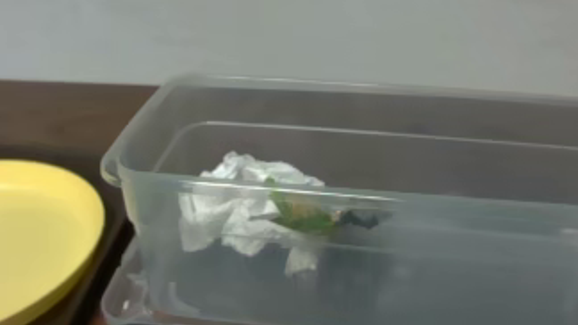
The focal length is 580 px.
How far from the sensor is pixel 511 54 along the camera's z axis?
22.68 inches

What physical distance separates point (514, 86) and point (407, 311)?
37.6 centimetres

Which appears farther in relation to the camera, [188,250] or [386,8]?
[386,8]

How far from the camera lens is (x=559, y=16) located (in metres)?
0.556

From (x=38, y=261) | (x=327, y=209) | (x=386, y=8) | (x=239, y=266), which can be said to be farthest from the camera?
(x=386, y=8)

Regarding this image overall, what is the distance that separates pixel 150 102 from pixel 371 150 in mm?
145

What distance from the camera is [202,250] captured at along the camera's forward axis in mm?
299

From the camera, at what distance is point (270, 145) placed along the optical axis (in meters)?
0.390

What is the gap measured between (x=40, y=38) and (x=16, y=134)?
0.428ft

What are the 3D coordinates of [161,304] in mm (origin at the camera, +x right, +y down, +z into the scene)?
(-71, 79, 326)

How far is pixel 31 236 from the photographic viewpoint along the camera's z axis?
38.8cm

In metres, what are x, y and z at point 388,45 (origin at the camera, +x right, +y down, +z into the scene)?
(0.100, -0.117, 0.580)

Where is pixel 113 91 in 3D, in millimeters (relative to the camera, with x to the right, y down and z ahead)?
(-179, -72, 604)

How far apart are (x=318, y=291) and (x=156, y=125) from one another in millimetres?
130

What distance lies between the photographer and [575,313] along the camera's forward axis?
0.285 meters

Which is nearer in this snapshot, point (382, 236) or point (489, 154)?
point (382, 236)

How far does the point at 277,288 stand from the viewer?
304 millimetres

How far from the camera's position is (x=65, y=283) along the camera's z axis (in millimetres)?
333

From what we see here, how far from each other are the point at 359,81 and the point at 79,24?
289 millimetres

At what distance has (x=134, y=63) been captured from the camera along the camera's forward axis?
609mm

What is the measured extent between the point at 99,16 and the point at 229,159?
0.992 feet

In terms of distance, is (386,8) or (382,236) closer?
(382,236)

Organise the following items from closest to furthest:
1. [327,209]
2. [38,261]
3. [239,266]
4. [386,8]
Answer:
[327,209], [239,266], [38,261], [386,8]
